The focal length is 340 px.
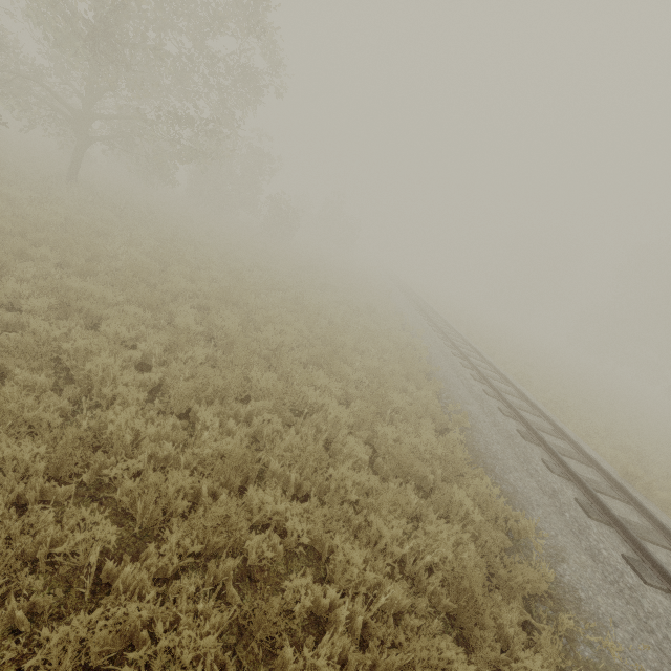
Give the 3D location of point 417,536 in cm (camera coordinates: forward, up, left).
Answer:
(486, -291, -119)

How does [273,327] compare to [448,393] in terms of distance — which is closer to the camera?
[273,327]

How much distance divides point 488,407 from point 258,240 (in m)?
18.7

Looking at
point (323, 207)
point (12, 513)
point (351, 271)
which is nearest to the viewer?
point (12, 513)

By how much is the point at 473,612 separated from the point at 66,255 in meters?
10.4

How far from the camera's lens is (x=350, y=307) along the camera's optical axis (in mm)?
16781

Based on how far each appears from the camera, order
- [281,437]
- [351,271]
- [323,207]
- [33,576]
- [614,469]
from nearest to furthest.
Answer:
[33,576] < [281,437] < [614,469] < [351,271] < [323,207]

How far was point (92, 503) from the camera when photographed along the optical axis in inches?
141

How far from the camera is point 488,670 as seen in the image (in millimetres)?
3494

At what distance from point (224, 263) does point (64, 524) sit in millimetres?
12799

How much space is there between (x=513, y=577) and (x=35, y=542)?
5.34 m

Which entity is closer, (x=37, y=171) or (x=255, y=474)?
(x=255, y=474)

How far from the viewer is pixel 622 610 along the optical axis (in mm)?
4613

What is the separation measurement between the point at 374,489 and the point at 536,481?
13.9 ft

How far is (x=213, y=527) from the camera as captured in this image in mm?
3803

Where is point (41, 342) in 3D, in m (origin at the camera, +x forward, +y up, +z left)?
(5.23, -0.11, 4.58)

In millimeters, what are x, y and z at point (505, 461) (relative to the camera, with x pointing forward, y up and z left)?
(7387, -2782, -3751)

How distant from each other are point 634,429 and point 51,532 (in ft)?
75.9

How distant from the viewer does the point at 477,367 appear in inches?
517

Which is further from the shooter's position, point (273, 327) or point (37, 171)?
point (37, 171)

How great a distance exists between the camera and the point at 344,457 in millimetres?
5715
